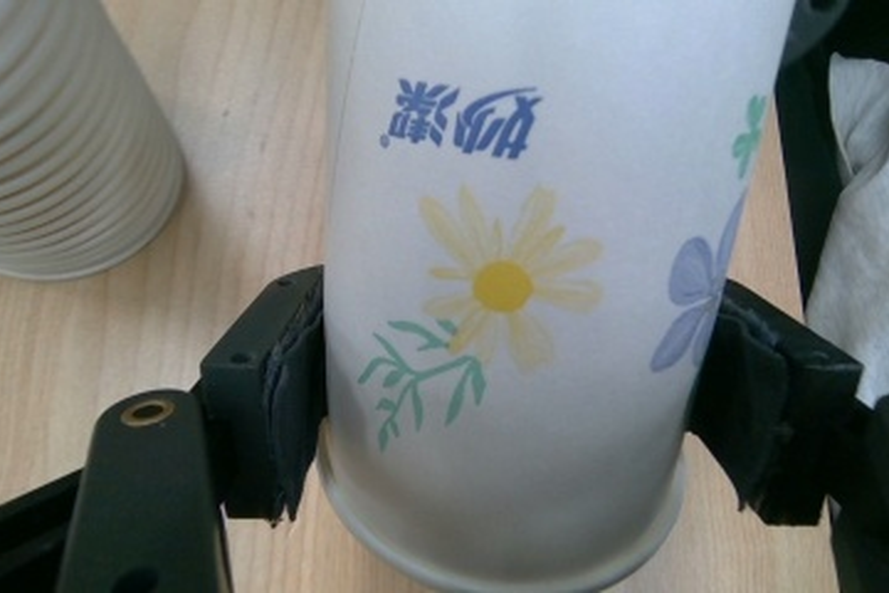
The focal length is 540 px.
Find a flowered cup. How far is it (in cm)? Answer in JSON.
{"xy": [546, 124], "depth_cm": 5.7}
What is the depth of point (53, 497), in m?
0.063
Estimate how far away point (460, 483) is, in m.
0.075
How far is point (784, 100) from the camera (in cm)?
26.0
